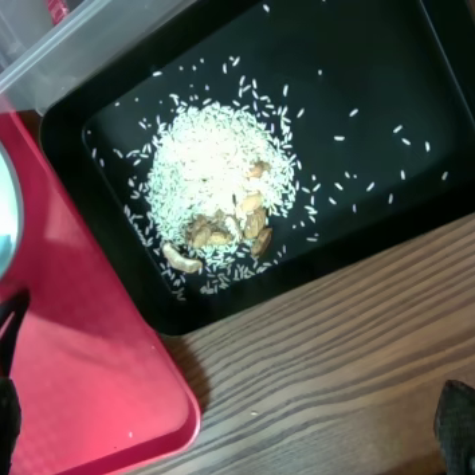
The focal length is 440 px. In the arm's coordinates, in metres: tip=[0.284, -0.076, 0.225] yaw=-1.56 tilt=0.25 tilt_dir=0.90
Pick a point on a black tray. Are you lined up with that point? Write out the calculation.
Black tray: at (399, 53)
Going straight down, the gripper lands at: (292, 205)
Offset right in the picture ≈ 0.063 m
Offset up in the picture ≈ 0.100 m
Picture right, in the arm's axes = (cos(yaw), sin(yaw)) = (cos(-1.56), sin(-1.56)) = (0.011, -1.000)
Picture up, in the arm's axes = (-sin(yaw), cos(yaw)) = (1.000, 0.011)
Move = offset right × picture right + offset up × picture up = 0.063 × (0.011, -1.000) + 0.100 × (1.000, 0.011) = (0.101, -0.062) m
New position = tip + move = (0.284, -0.076) + (0.101, -0.062) = (0.385, -0.138) m
Length of the move = √(0.101² + (-0.062)²) = 0.119 m
Lined up (within 0.02 m)? 0.119 ≥ 0.02, so no
